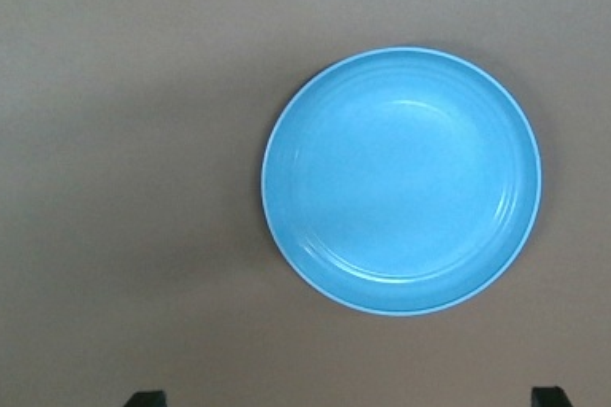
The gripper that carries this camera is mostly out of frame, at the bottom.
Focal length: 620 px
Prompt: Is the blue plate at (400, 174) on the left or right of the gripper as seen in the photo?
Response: Should be right.

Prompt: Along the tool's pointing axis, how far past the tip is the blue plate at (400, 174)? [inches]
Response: 11.5 inches or so.

